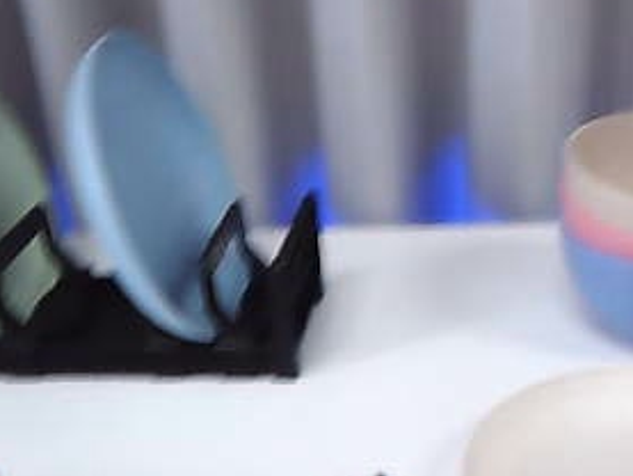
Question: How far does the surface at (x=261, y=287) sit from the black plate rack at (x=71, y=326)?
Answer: roughly 12.8 cm

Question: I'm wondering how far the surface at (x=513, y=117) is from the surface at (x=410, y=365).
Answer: roughly 25.8 cm

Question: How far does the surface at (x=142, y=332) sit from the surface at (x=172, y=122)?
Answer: roughly 14.4 cm

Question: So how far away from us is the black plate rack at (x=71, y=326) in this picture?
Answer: roughly 69.0 cm

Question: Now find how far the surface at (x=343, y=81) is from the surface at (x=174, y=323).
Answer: roughly 28.7 cm

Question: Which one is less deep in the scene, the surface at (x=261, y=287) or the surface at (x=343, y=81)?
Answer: the surface at (x=261, y=287)

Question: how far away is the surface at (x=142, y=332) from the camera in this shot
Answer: roughly 67.2 cm

